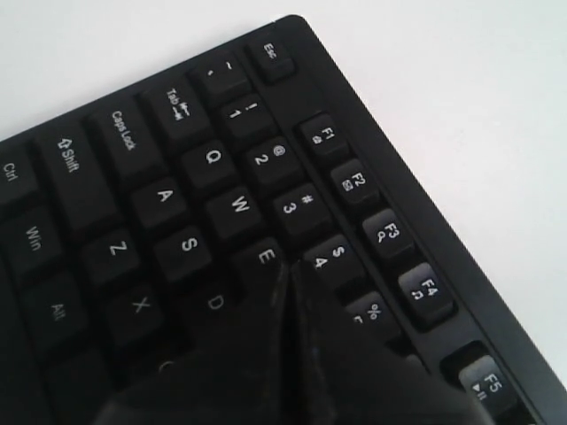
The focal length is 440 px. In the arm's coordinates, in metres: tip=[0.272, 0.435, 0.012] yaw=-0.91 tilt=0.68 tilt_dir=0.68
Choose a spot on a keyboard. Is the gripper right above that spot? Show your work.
Keyboard: pixel (176, 177)
Going straight down, the gripper lands at: (288, 319)
Offset right in the image ≈ -0.037 m
Offset up in the image ≈ 0.044 m
Image right, in the arm's axes = (cos(yaw), sin(yaw)) = (cos(-0.91), sin(-0.91)) = (0.614, -0.790)
Image up, in the arm's axes = (-sin(yaw), cos(yaw)) = (0.790, 0.614)
Move = offset right · image right + offset up · image up = -0.037 · (0.614, -0.790) + 0.044 · (0.790, 0.614) = (0.012, 0.056) m
Goal = tip + move = (0.272, 0.435) + (0.012, 0.056) = (0.284, 0.491) m
Length of the move = √(0.012² + 0.056²) = 0.057 m
Lined up (within 0.02 m)? 0.057 ≥ 0.02, so no
